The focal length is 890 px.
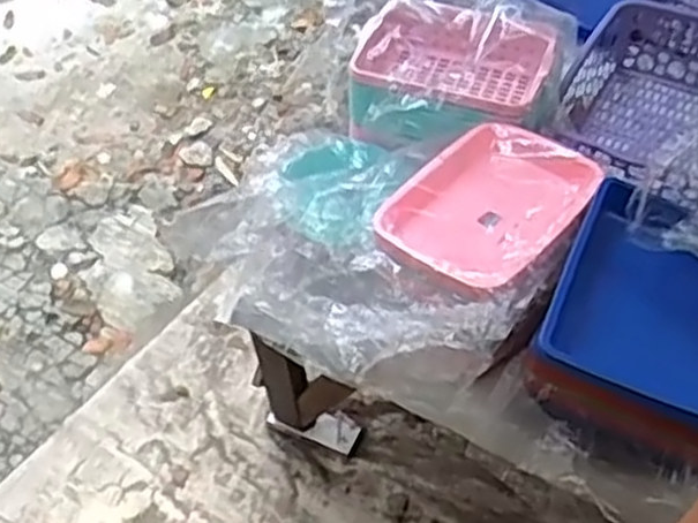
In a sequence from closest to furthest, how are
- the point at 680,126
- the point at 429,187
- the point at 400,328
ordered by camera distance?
1. the point at 400,328
2. the point at 429,187
3. the point at 680,126

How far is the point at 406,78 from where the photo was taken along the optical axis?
4.377 feet

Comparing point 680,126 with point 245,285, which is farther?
point 680,126

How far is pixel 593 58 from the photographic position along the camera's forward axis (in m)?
1.616

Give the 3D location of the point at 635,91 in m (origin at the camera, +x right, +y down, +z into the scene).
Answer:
(0.525, -0.312, 1.639)

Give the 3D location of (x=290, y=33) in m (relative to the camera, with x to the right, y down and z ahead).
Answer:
(-0.164, -0.634, 2.483)

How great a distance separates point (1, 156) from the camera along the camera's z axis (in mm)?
2220

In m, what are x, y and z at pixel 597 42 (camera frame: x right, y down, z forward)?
(0.454, -0.403, 1.635)

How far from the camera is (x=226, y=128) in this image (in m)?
2.279

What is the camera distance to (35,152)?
2231 millimetres

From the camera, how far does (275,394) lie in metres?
1.602

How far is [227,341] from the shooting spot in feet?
6.009

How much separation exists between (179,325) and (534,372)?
0.916 meters

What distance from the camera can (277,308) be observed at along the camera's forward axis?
45.16 inches

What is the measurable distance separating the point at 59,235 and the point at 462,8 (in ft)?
3.512

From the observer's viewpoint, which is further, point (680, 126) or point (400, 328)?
point (680, 126)

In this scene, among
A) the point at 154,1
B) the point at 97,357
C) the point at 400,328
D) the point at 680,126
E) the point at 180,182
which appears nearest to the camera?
the point at 400,328

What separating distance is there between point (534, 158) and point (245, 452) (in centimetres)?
78.4

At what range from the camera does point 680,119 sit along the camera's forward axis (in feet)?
5.198

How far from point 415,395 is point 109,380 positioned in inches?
32.60

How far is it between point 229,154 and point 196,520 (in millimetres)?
965

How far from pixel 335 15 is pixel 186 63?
1104 mm

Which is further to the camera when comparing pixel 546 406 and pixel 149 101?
pixel 149 101
